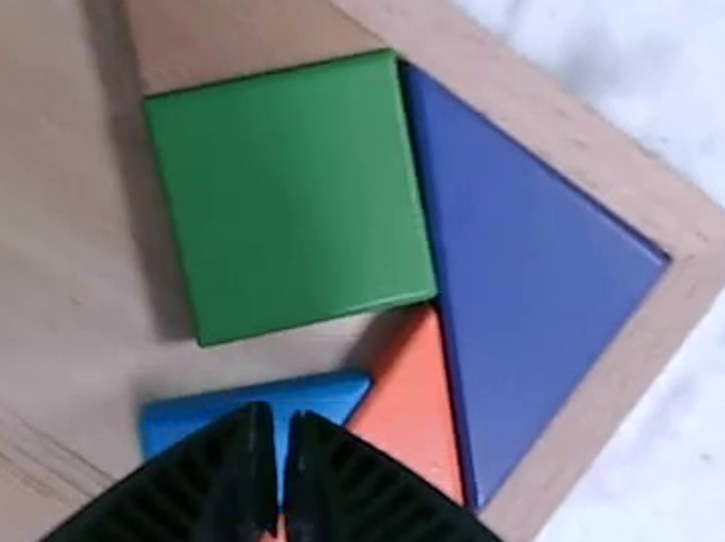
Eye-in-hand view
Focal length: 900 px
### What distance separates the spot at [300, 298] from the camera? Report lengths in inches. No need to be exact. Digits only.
5

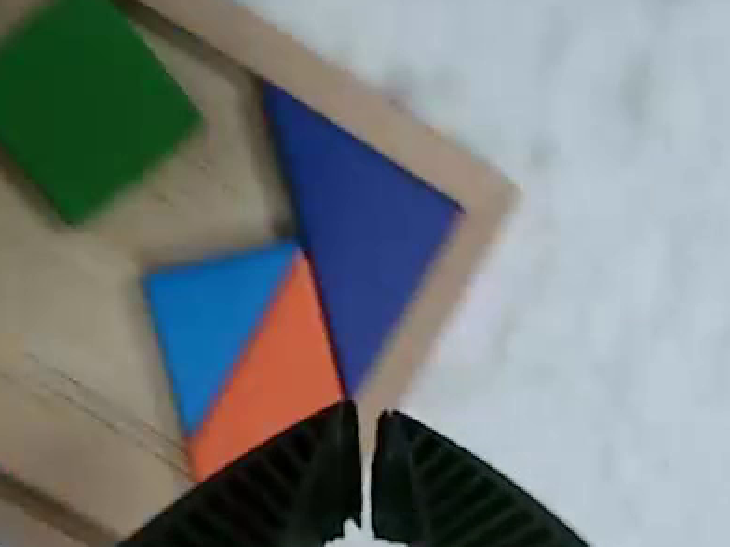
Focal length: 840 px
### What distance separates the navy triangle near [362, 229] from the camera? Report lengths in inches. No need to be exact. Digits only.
7

